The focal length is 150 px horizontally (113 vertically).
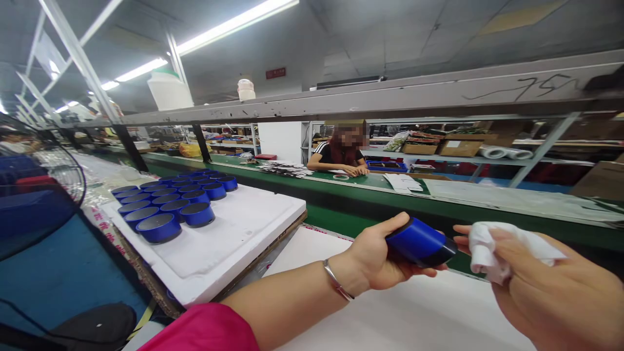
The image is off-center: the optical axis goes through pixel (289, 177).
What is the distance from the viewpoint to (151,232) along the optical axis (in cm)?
28.0

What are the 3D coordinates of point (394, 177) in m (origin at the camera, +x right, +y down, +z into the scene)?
(0.612, -0.002, 0.892)

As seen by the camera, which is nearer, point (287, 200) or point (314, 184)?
point (287, 200)

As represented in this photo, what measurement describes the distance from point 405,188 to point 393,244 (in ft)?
2.309

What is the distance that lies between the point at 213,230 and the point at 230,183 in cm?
22.6

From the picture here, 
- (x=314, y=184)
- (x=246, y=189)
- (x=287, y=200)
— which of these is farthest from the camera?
(x=314, y=184)

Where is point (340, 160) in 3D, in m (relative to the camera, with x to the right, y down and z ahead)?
(0.382, -0.176, 1.155)

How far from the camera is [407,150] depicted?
1694 millimetres

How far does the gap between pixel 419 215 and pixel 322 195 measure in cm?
34.4

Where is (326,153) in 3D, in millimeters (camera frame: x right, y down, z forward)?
(277, -235, 1134)

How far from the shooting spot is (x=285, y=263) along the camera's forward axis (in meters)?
0.340

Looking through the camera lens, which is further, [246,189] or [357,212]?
[357,212]

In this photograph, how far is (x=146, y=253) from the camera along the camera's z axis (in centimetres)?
27.8

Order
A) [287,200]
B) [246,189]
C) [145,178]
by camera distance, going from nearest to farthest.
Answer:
[287,200] → [246,189] → [145,178]

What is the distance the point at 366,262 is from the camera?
0.184m

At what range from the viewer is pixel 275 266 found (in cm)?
33.6

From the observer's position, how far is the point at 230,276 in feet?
0.820

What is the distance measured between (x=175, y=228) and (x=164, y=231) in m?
0.019

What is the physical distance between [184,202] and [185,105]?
2.217 ft

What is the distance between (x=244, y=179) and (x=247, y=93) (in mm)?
563

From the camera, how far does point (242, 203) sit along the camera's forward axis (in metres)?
0.431

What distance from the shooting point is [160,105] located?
0.702 meters

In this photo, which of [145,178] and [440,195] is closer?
[440,195]
